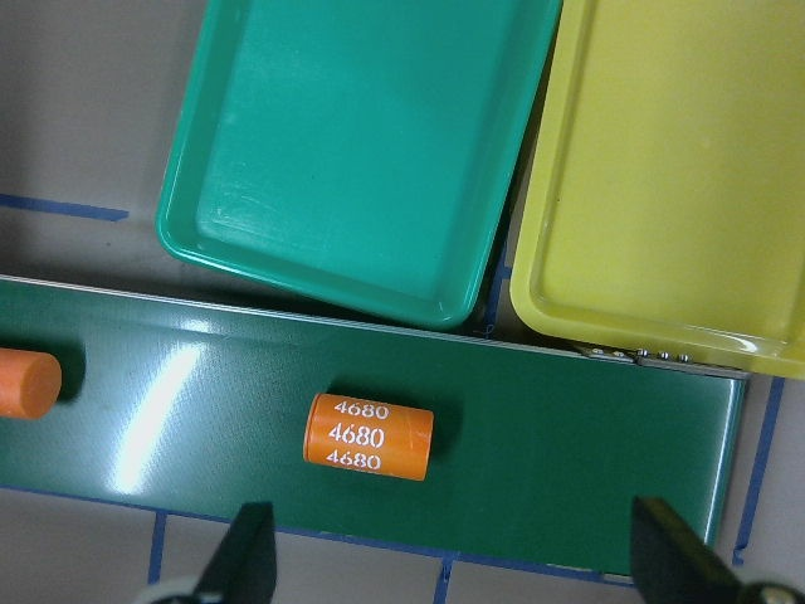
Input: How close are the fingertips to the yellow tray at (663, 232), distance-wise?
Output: 14.6 inches from the fingertips.
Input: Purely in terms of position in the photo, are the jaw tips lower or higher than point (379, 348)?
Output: The jaw tips are lower in the photo.
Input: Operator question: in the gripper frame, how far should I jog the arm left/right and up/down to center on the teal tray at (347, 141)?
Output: Go 2.3 inches left and 5.9 inches up.
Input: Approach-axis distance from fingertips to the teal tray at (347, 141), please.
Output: Estimated 12.5 inches.
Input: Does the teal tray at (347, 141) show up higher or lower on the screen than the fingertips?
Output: The teal tray at (347, 141) is higher in the picture.
